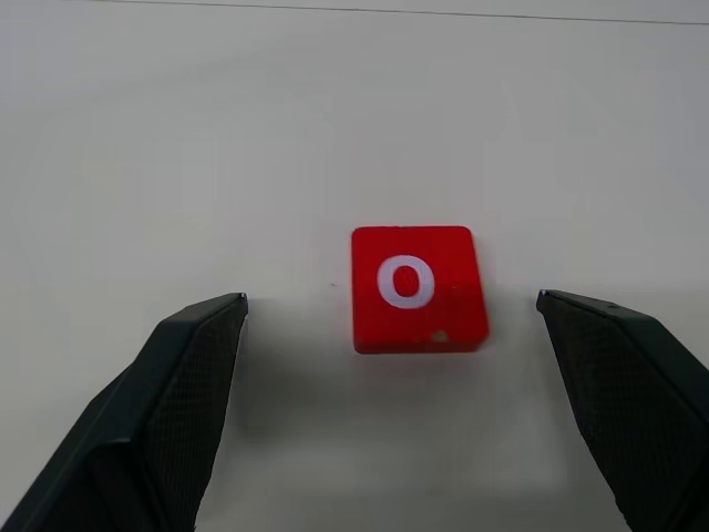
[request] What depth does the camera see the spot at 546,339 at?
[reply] 11.1 cm.
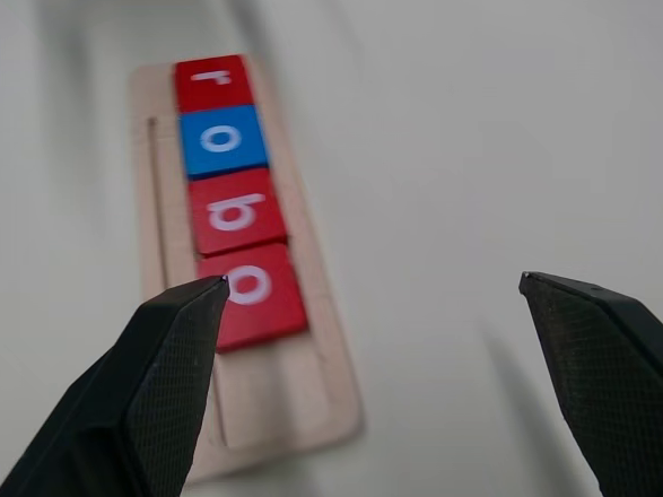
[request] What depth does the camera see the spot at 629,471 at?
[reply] 6.7 cm.
